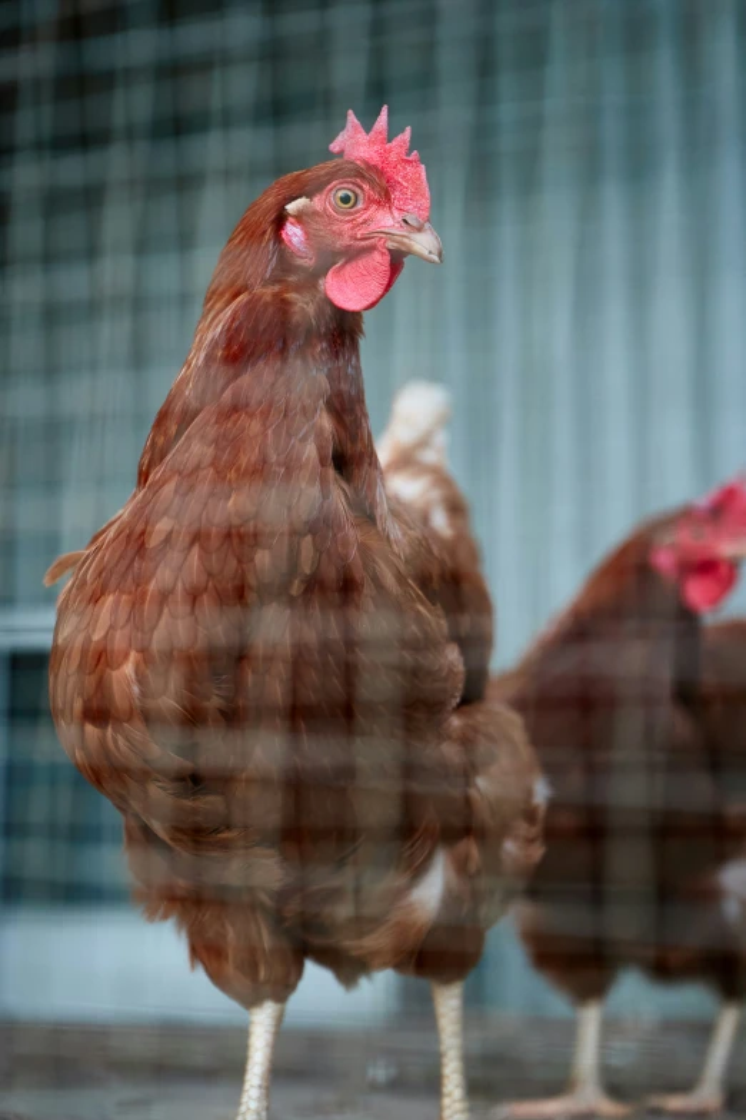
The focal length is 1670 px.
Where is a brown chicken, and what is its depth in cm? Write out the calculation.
Position in the image: (440, 521)
Opposite edges: (406, 386), (483, 693)
Size in pixels = √((483 − 406)² + (693 − 386)²) = 317 px
Actual size ≈ 14.0 cm
Distance from the camera = focal length × actual size ÷ size in pixels = 1670 × 14.0 ÷ 317 = 73.8 cm
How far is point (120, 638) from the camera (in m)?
0.52
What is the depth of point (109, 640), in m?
0.52
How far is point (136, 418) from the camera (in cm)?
88.3
